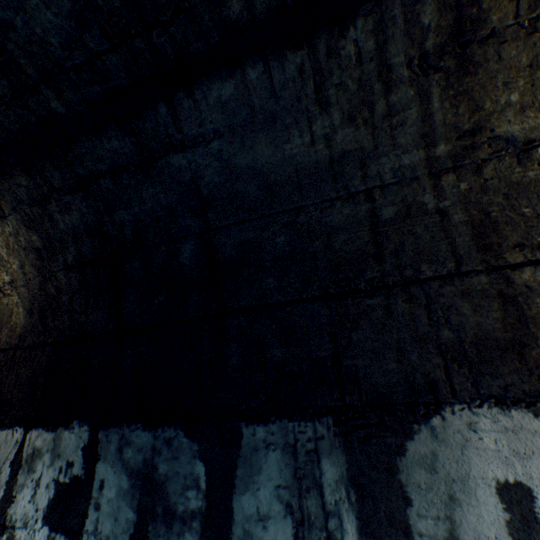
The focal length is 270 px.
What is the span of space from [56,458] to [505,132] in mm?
1886

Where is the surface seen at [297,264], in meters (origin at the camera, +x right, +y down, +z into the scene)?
(0.09, -0.02, 0.93)

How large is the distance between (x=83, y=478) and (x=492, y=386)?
1.35m

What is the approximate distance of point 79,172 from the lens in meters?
1.12

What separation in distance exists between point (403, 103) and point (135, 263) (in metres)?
1.14

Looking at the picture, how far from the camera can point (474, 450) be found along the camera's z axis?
2.13ft

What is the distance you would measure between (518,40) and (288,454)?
1294mm

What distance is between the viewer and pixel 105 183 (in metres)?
1.12

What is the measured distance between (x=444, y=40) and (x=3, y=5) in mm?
1253

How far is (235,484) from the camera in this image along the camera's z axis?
0.80 meters

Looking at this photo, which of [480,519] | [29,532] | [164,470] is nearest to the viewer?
[480,519]

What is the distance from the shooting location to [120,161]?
3.50 ft

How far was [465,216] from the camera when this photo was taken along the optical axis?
0.80 meters

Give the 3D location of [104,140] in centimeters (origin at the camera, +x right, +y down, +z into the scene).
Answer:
(-63, -50, 103)

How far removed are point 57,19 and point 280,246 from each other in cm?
96

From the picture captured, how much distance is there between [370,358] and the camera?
2.59 feet

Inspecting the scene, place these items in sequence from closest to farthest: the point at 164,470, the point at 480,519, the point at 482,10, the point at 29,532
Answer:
the point at 480,519
the point at 482,10
the point at 164,470
the point at 29,532

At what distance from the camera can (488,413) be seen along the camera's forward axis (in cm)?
66

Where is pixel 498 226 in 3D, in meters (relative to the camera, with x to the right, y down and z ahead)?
(0.65, -0.12, 0.77)

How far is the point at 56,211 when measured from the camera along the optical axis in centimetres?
122

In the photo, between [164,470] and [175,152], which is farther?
[175,152]

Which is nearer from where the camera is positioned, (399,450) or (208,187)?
(399,450)

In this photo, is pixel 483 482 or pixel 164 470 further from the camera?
pixel 164 470
